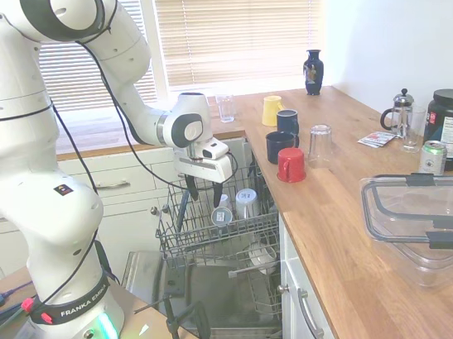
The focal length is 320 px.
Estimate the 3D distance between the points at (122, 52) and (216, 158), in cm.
37.8
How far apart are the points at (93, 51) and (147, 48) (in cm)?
10.4
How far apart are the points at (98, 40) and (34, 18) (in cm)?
13.9
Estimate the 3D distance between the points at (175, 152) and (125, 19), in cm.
45.3
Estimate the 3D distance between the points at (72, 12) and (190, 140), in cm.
41.1
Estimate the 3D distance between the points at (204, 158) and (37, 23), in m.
0.523
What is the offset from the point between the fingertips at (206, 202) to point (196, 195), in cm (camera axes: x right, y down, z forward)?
-3.5, -1.8, 1.7
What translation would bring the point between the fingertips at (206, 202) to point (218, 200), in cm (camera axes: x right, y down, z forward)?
4.1, -1.1, -3.2
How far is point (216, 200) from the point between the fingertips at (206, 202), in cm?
5.7
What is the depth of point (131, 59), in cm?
63.9
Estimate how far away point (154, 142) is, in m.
0.842
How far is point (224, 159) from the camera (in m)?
0.914
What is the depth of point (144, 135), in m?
0.835
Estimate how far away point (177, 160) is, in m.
0.993
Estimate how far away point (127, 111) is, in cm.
80.1
